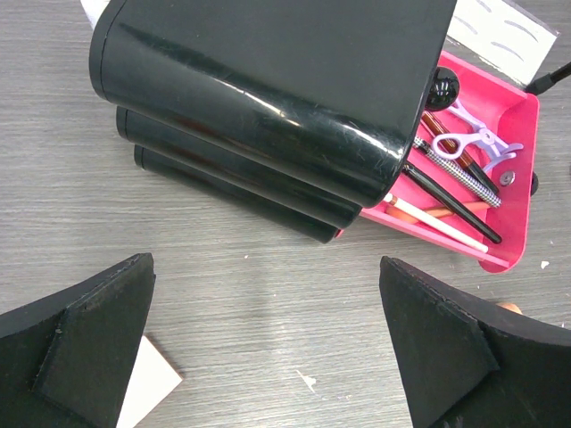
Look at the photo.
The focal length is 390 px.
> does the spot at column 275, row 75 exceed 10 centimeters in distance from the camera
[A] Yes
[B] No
[A]
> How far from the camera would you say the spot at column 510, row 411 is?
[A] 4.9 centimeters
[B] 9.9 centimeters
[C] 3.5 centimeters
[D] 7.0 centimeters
[D]
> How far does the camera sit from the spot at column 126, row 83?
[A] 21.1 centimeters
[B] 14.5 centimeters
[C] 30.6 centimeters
[A]
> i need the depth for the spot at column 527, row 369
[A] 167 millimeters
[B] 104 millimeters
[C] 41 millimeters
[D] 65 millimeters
[D]
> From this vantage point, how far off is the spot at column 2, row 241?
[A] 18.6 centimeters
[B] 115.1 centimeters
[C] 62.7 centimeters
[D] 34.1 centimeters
[D]
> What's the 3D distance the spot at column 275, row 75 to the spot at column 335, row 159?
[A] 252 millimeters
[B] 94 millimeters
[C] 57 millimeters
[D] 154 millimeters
[C]
